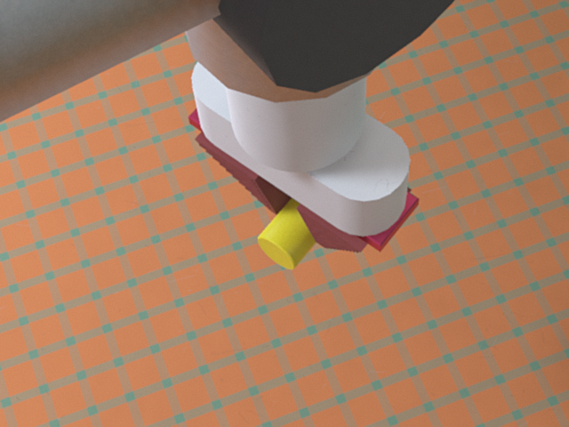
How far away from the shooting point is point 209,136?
0.421m

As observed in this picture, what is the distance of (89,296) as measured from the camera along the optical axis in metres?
0.641

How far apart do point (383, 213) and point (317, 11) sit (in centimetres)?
14.8

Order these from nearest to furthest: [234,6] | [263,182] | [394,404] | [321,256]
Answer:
[234,6], [263,182], [394,404], [321,256]

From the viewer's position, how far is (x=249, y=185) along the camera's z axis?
1.449ft

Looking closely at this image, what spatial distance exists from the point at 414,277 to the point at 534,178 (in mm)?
98

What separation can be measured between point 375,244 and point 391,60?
1.073 feet

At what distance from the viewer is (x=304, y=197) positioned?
1.325ft

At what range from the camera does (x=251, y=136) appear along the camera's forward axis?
1.218 feet

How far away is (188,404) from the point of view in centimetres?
61.2

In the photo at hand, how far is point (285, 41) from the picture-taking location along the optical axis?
25.4 centimetres

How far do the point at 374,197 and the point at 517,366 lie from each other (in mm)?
274

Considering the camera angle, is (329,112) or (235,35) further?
(329,112)

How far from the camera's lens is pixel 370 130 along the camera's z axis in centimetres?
39.1

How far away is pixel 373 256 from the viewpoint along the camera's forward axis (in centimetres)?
65.1

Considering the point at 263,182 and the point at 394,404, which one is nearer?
the point at 263,182

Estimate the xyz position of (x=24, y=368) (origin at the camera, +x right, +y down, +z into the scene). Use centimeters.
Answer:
(-14.2, 8.5, 62.2)

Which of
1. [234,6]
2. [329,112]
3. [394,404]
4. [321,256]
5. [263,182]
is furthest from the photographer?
[321,256]

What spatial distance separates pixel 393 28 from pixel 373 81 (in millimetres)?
421

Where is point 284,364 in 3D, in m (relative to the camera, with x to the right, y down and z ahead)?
(0.000, 0.082, 0.622)

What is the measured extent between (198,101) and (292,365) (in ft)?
0.832

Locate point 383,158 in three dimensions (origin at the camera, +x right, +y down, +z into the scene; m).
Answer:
(0.034, -0.019, 0.386)
